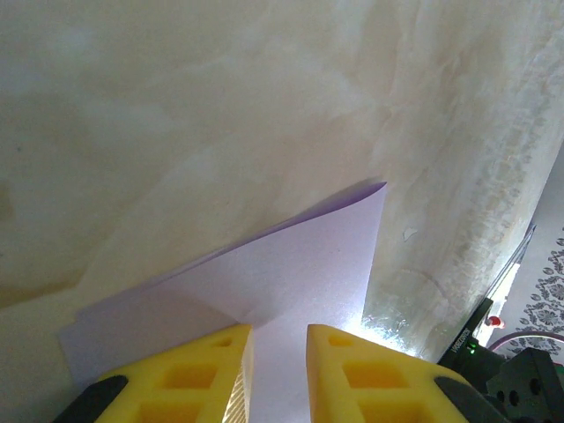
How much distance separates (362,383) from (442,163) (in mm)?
116

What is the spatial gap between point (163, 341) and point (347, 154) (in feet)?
0.219

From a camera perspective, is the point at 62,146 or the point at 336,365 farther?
the point at 336,365

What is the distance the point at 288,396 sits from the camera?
0.126 meters

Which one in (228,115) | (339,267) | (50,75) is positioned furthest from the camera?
(339,267)

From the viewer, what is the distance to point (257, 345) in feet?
0.326

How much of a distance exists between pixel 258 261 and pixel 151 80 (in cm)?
4.9

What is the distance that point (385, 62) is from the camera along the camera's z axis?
95 millimetres

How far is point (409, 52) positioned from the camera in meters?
0.102

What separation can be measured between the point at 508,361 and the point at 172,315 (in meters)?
0.173

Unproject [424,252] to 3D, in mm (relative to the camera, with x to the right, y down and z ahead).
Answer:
(79, 20, 183)

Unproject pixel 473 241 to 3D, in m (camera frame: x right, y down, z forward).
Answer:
(0.152, 0.021, 0.265)

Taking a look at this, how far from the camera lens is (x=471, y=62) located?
0.452 feet

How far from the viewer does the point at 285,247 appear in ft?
0.302

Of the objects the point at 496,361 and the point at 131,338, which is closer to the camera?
the point at 131,338

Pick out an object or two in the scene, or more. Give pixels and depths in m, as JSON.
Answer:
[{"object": "paper", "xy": [300, 264], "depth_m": 0.100}]

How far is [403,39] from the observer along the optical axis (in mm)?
97

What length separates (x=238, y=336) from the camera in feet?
0.271
